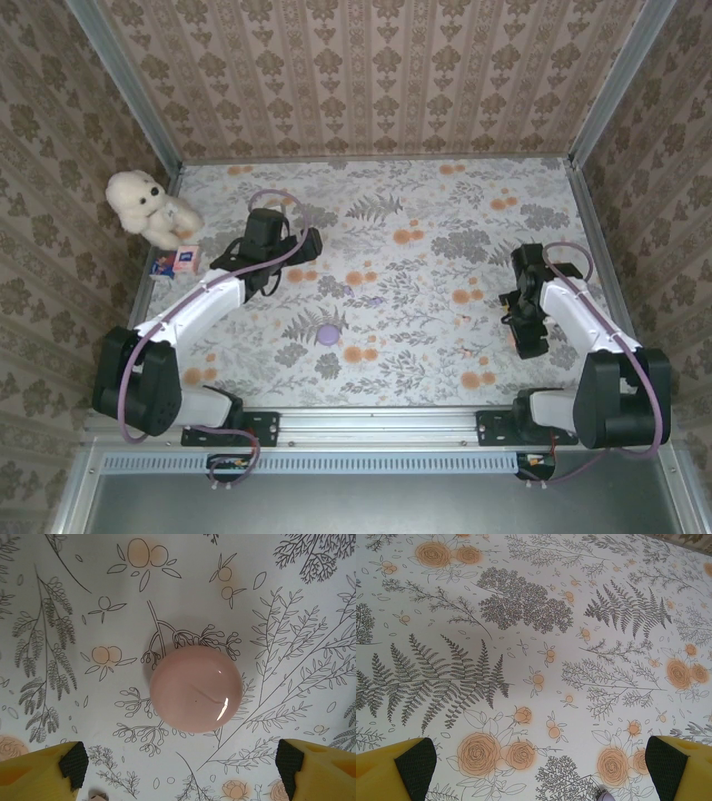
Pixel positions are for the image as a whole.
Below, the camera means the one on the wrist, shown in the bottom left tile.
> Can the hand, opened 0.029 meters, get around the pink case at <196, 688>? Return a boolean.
false
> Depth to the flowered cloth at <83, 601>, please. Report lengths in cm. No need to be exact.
about 11 centimeters
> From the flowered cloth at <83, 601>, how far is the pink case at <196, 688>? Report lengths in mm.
about 74 millimeters
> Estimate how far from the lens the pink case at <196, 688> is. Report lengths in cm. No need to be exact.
about 11 centimeters
